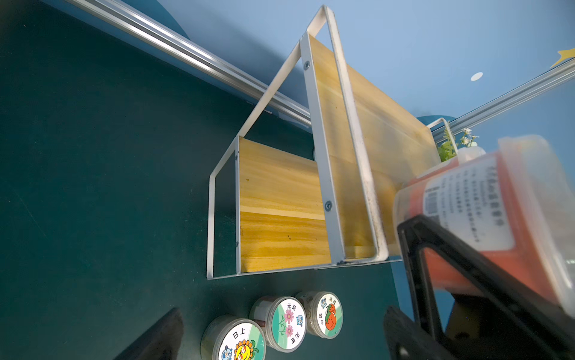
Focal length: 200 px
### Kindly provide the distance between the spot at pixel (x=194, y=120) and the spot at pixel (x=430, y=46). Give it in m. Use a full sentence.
The vector from the spot at pixel (x=194, y=120) to the spot at pixel (x=430, y=46) has a length of 0.555 m.

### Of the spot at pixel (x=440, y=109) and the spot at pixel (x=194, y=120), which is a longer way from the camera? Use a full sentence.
Of the spot at pixel (x=440, y=109) and the spot at pixel (x=194, y=120), the one with the larger depth is the spot at pixel (x=440, y=109).

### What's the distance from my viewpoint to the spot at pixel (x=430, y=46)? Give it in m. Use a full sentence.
From the lens, the spot at pixel (x=430, y=46) is about 0.455 m away.

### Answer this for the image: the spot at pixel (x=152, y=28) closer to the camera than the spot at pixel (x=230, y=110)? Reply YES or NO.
YES.

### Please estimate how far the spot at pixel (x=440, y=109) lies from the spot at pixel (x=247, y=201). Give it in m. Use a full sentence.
As the crow flies, the spot at pixel (x=440, y=109) to the spot at pixel (x=247, y=201) is 0.690 m.

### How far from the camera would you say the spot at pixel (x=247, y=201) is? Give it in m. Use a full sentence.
From the lens, the spot at pixel (x=247, y=201) is about 0.296 m away.

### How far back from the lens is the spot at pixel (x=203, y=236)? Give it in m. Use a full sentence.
The spot at pixel (x=203, y=236) is at a depth of 0.396 m.

